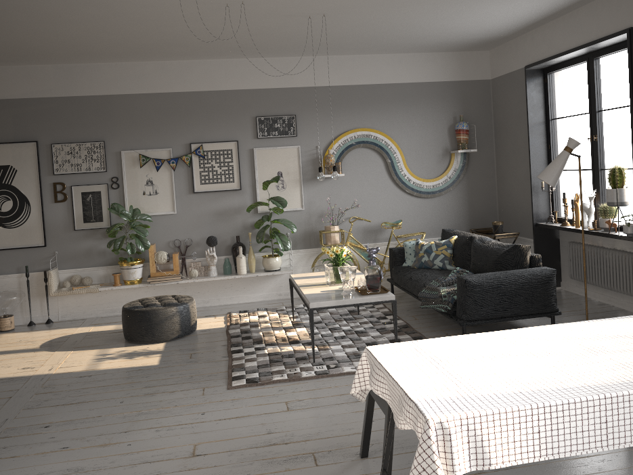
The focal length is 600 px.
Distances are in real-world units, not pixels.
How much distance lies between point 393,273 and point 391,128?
192cm

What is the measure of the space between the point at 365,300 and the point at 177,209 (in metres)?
3.25

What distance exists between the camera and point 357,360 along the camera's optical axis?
16.0 feet

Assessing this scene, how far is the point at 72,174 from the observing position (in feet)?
23.1

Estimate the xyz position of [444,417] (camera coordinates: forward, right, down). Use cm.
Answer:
(187, 39, 55)

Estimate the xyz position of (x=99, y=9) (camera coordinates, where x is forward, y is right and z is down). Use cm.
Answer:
(482, -178, -187)

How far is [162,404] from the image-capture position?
430 cm

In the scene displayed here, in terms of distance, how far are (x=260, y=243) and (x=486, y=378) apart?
547cm

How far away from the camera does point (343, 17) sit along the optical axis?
5522 millimetres

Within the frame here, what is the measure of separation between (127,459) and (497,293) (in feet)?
10.2

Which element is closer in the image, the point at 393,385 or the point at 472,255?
the point at 393,385

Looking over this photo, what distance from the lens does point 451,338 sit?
268 centimetres

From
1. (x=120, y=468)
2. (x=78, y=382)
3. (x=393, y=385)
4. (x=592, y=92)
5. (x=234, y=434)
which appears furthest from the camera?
(x=592, y=92)

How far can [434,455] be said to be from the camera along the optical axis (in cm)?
184

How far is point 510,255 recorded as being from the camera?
542 centimetres

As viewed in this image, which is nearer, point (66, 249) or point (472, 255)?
point (472, 255)

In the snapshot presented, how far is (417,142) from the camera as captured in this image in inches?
301

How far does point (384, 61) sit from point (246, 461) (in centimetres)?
551

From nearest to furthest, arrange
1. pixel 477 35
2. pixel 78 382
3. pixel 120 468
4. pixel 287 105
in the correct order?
pixel 120 468 < pixel 78 382 < pixel 477 35 < pixel 287 105

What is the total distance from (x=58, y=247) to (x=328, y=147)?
135 inches

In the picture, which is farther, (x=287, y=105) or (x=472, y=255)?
(x=287, y=105)

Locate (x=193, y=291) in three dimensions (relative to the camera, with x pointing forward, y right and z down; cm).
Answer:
(740, -149, 66)

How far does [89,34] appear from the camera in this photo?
561 centimetres
